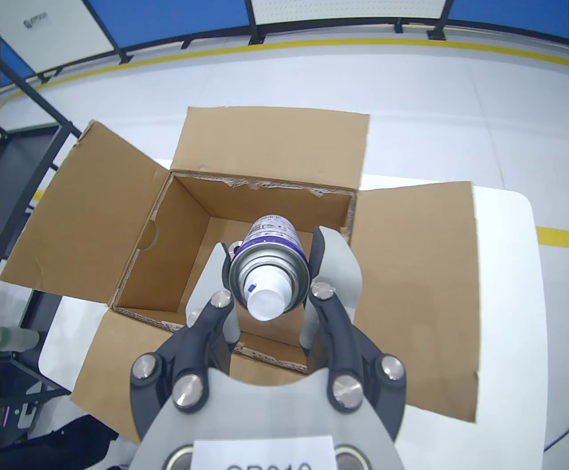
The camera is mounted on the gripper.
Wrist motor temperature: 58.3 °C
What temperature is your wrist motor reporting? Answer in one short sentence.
My wrist motor is reporting 58.3 °C.
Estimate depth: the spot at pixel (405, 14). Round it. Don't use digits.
One hundred forty-six centimetres.
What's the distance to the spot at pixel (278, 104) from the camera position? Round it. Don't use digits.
One hundred fifty centimetres.
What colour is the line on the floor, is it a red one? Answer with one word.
Yellow
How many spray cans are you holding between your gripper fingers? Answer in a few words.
Just one can
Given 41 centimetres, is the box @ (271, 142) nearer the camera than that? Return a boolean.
True
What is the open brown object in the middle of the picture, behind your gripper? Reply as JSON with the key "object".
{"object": "cardboard box"}
